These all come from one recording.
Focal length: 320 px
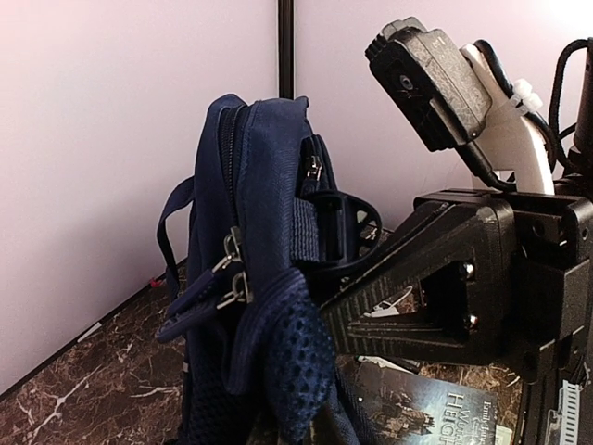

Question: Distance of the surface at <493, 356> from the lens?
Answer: Around 8.8 centimeters.

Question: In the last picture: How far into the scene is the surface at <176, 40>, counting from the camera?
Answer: Looks like 50.6 centimeters.

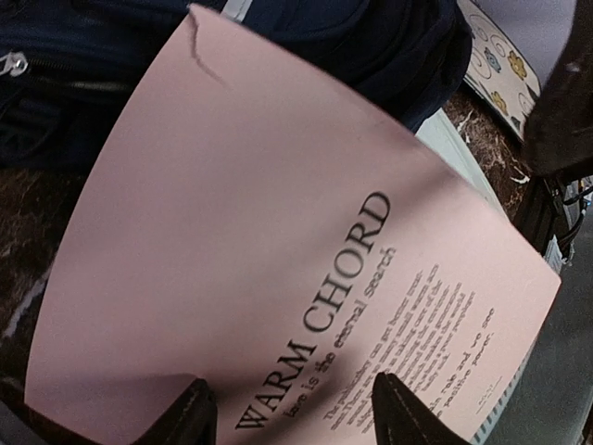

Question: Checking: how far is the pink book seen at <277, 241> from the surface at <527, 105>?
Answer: It comes to 45.7 centimeters.

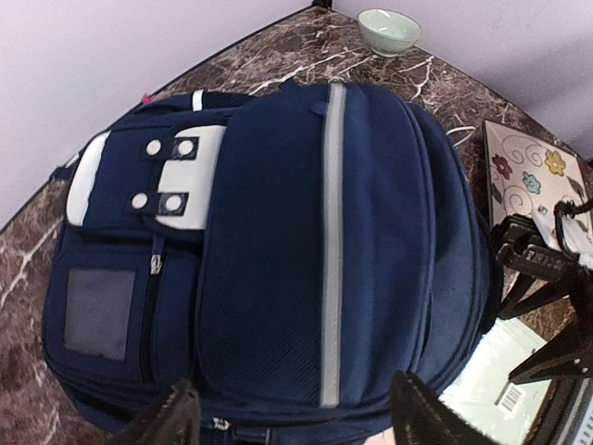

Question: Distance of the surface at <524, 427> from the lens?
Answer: I'd say 22.2 centimeters.

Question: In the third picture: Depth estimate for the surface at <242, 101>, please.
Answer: It's 33.4 centimeters away.

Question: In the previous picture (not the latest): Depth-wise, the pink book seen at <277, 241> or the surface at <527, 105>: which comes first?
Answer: Going with the pink book seen at <277, 241>.

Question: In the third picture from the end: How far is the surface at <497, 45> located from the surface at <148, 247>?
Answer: It's about 84.6 centimeters.

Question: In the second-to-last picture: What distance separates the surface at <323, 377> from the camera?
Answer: Around 10.3 centimeters.

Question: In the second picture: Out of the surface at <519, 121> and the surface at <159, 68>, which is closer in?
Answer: Should be the surface at <159, 68>.

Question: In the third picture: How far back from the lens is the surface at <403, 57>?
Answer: Roughly 51.8 centimeters.

